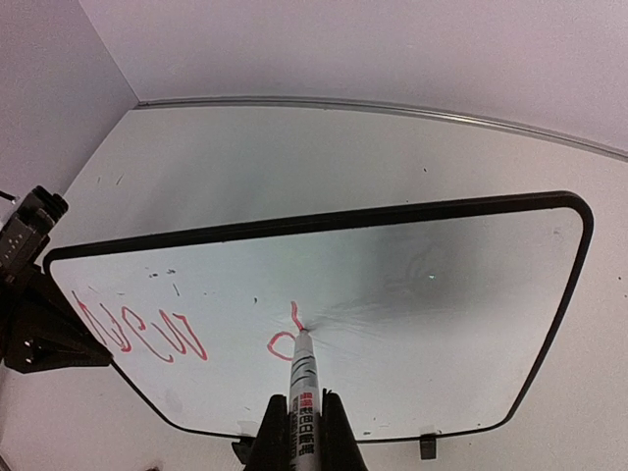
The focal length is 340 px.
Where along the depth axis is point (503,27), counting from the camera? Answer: 320 mm.
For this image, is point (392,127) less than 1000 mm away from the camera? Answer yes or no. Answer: Yes.
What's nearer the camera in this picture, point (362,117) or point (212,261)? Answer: Point (212,261).
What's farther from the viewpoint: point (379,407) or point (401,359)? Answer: Point (379,407).
